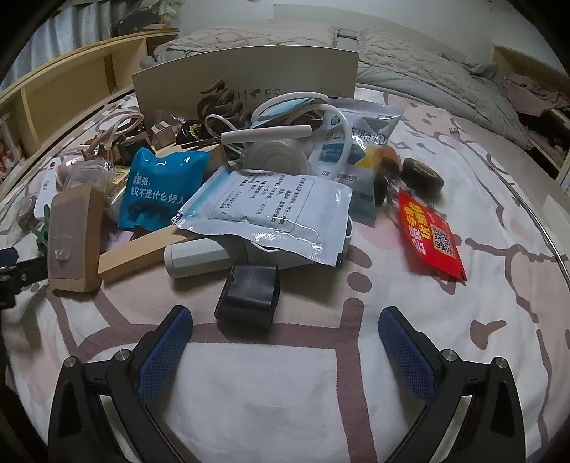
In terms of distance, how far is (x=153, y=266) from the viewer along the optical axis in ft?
0.390

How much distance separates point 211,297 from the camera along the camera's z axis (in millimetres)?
109

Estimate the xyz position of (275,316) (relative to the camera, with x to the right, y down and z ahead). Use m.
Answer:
(-0.006, 0.035, 0.103)

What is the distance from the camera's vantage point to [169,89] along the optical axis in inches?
8.16

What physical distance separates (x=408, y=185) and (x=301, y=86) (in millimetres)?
166

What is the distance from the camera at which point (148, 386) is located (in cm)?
5.5

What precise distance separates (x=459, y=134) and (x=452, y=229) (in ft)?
1.353

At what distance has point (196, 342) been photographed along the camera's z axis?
9.0 centimetres

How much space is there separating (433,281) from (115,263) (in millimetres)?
202

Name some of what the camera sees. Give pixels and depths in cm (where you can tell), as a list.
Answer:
- patterned bedsheet [463,321]: 9.7 cm
- bed [487,391]
- cream box [249,78]: 20.5 cm

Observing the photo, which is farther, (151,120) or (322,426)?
(151,120)

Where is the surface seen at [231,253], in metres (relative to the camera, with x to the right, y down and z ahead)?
(-0.030, 0.005, 0.114)

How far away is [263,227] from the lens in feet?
0.367

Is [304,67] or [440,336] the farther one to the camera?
[304,67]

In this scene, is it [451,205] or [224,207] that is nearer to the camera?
[224,207]

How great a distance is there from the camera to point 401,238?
13.9 centimetres

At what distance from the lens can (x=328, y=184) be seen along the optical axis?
13.7cm

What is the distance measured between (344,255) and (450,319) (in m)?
0.079
